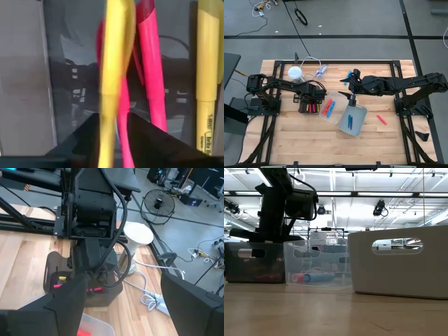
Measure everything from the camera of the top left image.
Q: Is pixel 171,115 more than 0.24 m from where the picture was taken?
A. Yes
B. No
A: B
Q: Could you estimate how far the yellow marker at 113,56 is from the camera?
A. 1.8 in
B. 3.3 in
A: B
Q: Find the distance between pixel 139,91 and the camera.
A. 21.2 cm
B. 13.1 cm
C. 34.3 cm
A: B
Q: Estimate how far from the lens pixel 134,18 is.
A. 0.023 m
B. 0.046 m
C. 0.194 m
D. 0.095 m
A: D
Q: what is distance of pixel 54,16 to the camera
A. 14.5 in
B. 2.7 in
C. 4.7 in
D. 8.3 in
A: C
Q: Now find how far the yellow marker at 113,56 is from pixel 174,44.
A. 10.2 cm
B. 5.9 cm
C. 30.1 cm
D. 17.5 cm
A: B
